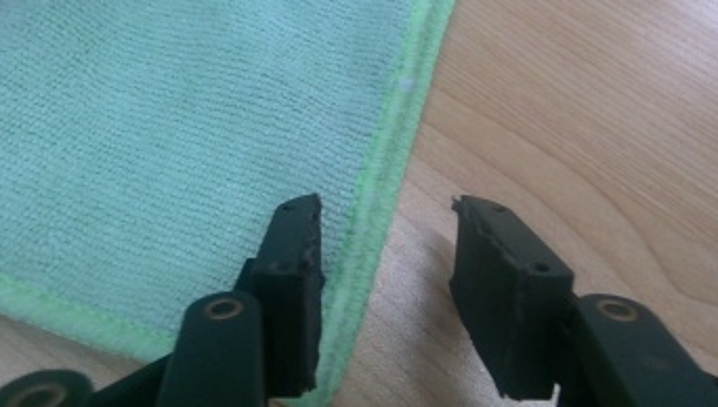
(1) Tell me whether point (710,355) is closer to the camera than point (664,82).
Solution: yes
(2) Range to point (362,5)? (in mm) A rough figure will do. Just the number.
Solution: 135
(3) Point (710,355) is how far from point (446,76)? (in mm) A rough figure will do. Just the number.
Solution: 98
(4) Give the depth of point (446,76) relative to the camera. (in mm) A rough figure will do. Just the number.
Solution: 136
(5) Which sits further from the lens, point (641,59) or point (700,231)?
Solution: point (641,59)
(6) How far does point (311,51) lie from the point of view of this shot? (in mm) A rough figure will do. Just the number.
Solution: 125
